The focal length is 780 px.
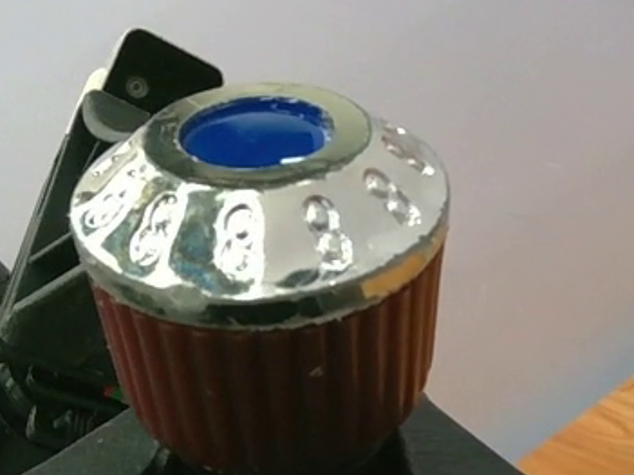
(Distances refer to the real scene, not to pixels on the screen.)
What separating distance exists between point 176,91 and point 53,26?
1.410ft

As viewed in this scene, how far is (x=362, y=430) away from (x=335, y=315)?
17 millimetres

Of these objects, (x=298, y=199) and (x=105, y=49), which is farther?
(x=105, y=49)

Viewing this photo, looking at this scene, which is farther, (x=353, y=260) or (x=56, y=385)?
(x=56, y=385)

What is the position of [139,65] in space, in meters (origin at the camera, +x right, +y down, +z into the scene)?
(-0.065, -0.063, 0.290)

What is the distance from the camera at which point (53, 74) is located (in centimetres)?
66.9

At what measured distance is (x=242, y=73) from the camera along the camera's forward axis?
0.710m

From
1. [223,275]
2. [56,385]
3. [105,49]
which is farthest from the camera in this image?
[105,49]

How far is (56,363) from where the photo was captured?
19.2 centimetres

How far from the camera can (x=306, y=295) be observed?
0.070 metres

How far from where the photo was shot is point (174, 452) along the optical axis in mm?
87

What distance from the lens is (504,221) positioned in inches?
30.38

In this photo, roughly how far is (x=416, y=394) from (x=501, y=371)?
27.97 inches

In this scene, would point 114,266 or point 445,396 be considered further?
point 445,396

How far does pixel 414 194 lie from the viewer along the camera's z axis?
78 millimetres

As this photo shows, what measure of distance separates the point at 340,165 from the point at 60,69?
648mm

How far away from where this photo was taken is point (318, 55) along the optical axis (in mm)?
728

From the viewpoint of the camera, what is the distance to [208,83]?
302mm

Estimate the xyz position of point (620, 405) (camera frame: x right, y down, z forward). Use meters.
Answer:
(0.288, 0.159, 0.725)

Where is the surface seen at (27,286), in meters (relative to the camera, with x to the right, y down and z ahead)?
(-0.072, 0.012, 0.196)

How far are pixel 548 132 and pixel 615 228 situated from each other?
0.124 metres

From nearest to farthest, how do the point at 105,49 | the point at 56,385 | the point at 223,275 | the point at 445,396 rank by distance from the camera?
the point at 223,275 < the point at 56,385 < the point at 105,49 < the point at 445,396

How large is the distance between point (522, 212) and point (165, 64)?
0.552 meters
